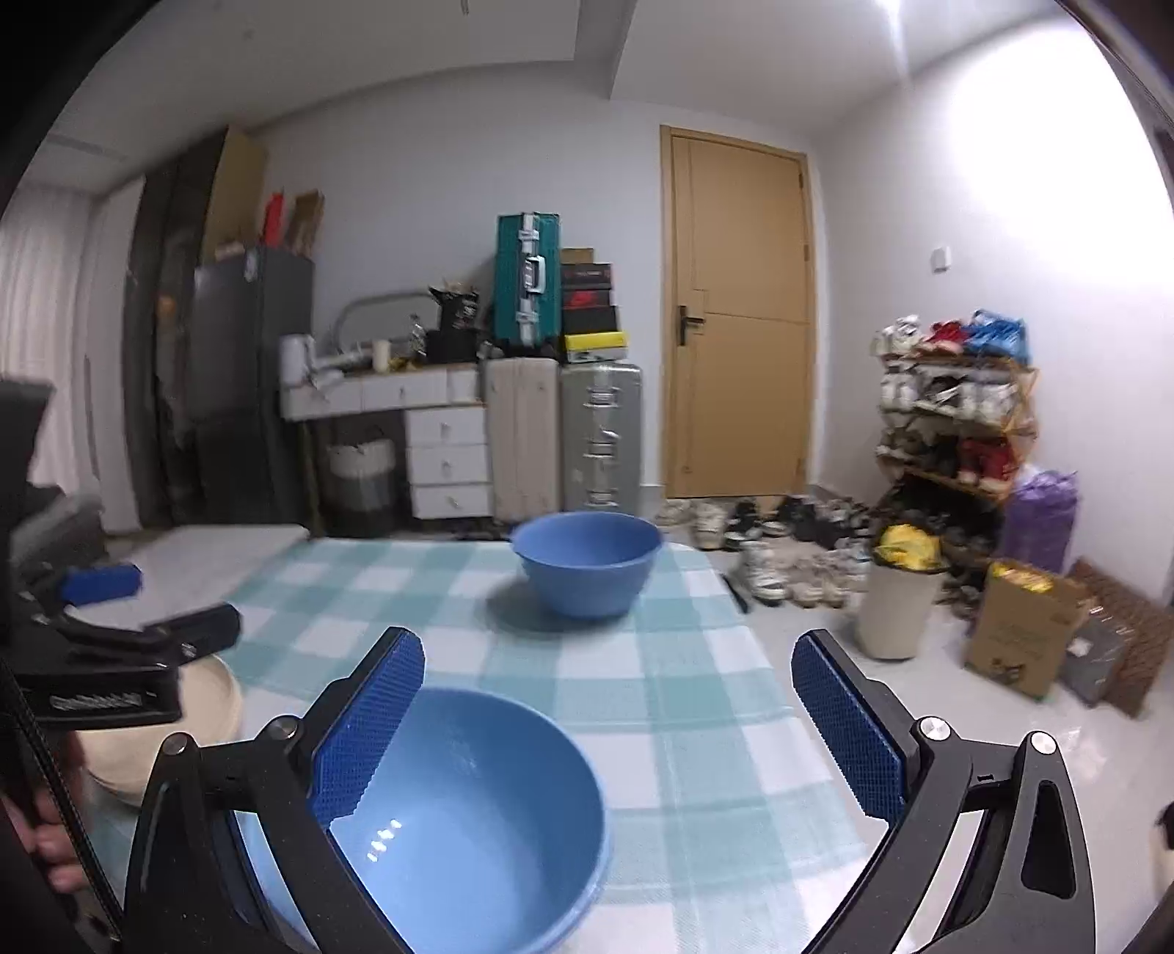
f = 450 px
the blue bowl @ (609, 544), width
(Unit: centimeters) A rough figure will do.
12 cm
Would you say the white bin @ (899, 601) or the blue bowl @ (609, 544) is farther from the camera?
the white bin
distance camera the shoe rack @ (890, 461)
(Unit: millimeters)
1498 mm
